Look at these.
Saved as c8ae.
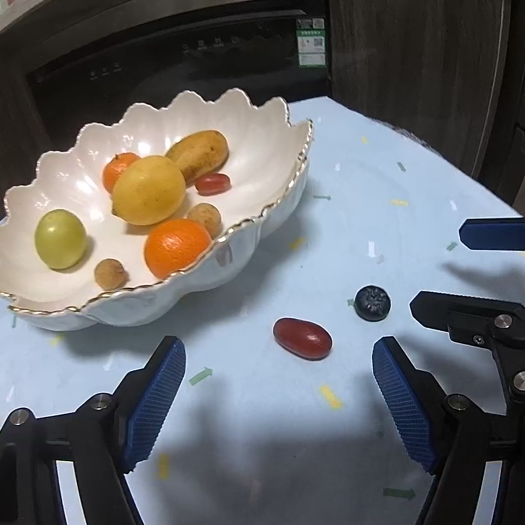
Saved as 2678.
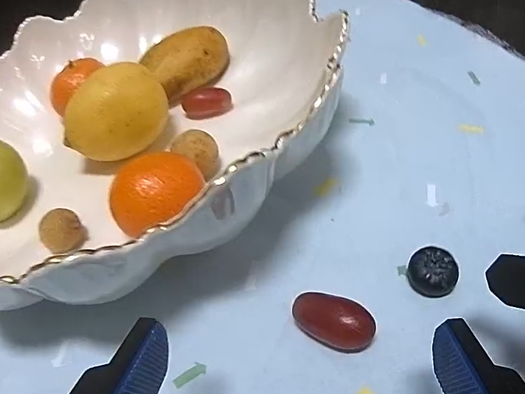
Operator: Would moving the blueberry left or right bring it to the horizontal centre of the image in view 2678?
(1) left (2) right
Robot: 1
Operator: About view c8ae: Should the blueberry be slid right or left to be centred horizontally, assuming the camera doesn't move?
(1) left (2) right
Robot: 1
